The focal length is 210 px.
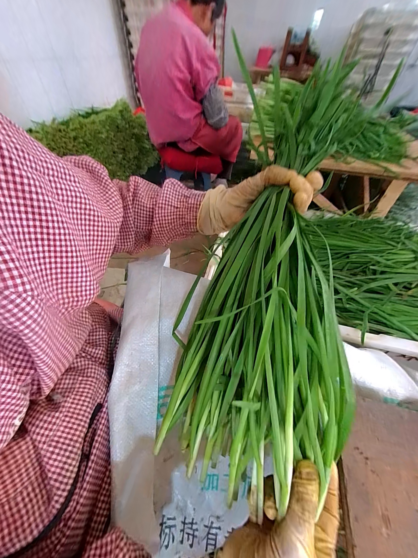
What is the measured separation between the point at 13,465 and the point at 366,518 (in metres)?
0.313

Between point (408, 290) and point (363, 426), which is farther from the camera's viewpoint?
point (408, 290)

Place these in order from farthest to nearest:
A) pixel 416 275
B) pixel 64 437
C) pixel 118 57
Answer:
pixel 118 57, pixel 416 275, pixel 64 437

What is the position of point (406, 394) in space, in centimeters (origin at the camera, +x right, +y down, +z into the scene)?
(26.3, 15.4, 28.3)

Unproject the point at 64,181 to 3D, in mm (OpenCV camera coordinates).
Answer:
(-138, -93, 204)

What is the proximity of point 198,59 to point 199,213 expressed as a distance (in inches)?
38.18

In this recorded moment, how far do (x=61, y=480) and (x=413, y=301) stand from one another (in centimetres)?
61.6

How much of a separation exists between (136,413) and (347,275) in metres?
0.502

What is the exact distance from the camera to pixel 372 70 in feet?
5.236

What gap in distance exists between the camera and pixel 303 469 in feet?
0.574

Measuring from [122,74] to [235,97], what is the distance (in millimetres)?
1091

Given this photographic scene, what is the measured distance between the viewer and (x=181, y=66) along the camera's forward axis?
2.997 ft

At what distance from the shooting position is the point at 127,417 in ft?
0.860

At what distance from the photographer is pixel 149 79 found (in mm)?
936

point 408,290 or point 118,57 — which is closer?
point 408,290

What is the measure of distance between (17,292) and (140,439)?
0.774 feet

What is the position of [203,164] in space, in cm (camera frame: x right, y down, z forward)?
(-3.0, -66.2, 123.6)

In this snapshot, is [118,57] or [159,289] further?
[118,57]

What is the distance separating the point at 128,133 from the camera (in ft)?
5.051

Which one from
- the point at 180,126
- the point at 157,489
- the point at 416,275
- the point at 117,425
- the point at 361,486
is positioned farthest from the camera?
the point at 180,126

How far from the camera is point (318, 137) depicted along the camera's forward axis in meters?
0.248

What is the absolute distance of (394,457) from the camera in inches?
8.22

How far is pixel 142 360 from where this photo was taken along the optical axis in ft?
0.932
